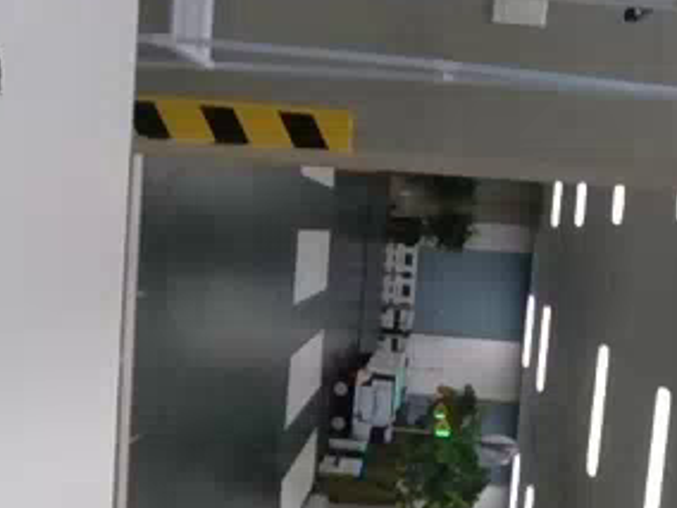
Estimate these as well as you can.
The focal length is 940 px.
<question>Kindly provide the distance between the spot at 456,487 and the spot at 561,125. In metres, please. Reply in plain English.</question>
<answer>A straight line from the spot at 456,487 to the spot at 561,125 would be 7.69 metres long.</answer>
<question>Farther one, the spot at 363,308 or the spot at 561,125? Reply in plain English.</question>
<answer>Of the spot at 363,308 and the spot at 561,125, the one sitting further away is the spot at 363,308.</answer>
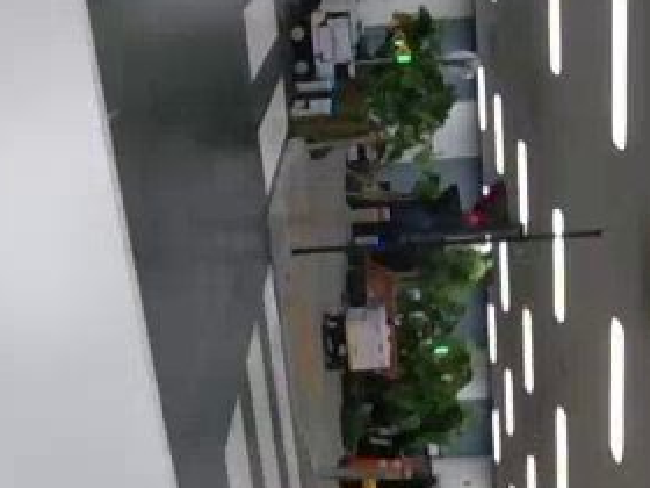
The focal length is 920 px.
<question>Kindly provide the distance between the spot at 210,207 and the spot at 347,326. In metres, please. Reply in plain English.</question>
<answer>A straight line from the spot at 210,207 to the spot at 347,326 would be 5.01 metres long.</answer>
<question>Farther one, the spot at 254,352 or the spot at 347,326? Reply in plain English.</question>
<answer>Of the spot at 254,352 and the spot at 347,326, the one sitting further away is the spot at 347,326.</answer>
